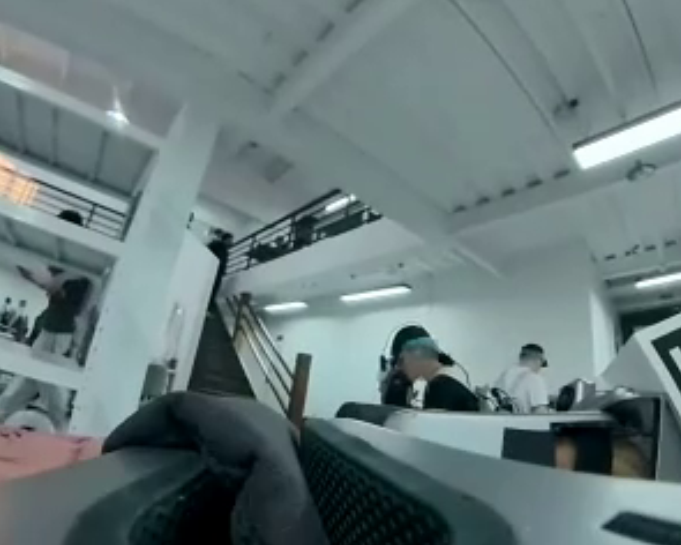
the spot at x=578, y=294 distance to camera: 343 centimeters
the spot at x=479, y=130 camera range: 232 centimeters
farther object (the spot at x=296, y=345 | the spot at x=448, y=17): the spot at x=296, y=345
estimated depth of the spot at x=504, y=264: 411 centimeters
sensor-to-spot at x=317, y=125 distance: 238 centimeters
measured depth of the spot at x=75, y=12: 127 centimeters
